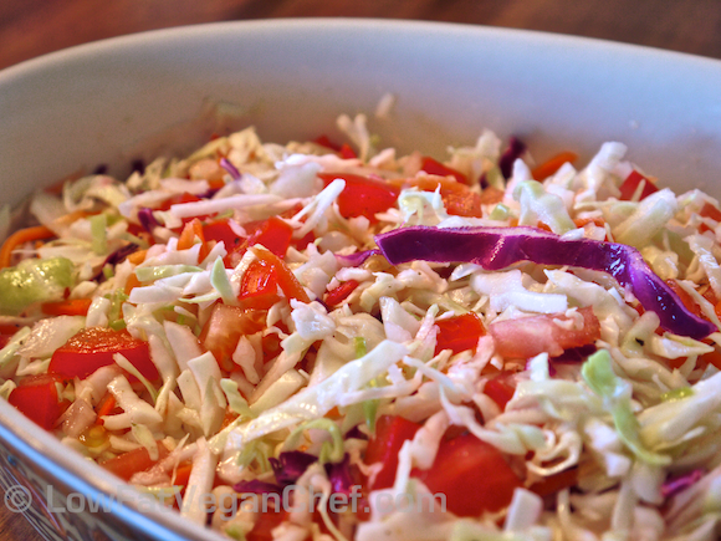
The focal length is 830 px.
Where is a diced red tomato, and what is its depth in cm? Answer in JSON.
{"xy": [470, 476], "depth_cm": 13.6}
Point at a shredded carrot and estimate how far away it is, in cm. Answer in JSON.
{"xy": [67, 307], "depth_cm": 18.1}
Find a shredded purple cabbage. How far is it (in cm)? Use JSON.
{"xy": [545, 254], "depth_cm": 16.2}
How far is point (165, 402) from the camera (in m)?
0.159
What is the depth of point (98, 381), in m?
0.162
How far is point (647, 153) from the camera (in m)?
0.206
